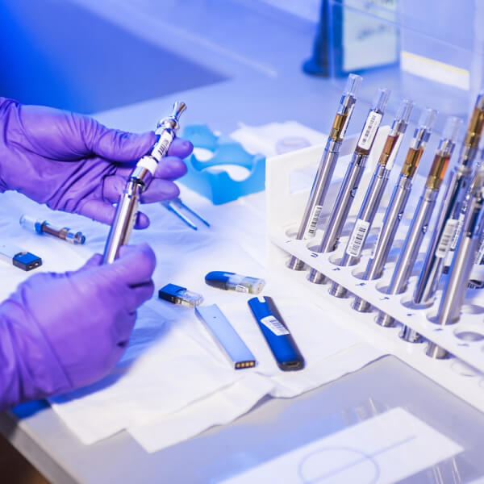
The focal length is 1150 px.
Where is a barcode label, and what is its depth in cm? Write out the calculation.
Location: (357, 238)
Edges: (352, 255), (364, 220)
Size in the image = √((364 - 352)² + (255 - 220)²) = 37 px
Real size ≈ 2.4 cm
Depth = focal length × real size / size in the image = 1150 × 2.4 / 37 = 74.6 cm
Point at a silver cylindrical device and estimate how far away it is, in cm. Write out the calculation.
Location: (423, 219)
Edges: (391, 325), (452, 117)
Size in the image = √((452 - 391)² + (325 - 117)²) = 217 px
Real size ≈ 13.4 cm
Depth = focal length × real size / size in the image = 1150 × 13.4 / 217 = 71.0 cm
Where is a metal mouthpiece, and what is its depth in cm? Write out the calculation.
Location: (173, 116)
Edges: (158, 128), (184, 102)
Size in the image = √((184 - 158)² + (128 - 102)²) = 37 px
Real size ≈ 2.4 cm
Depth = focal length × real size / size in the image = 1150 × 2.4 / 37 = 74.6 cm
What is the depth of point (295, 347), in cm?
72.3
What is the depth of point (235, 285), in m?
0.783
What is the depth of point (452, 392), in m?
0.697
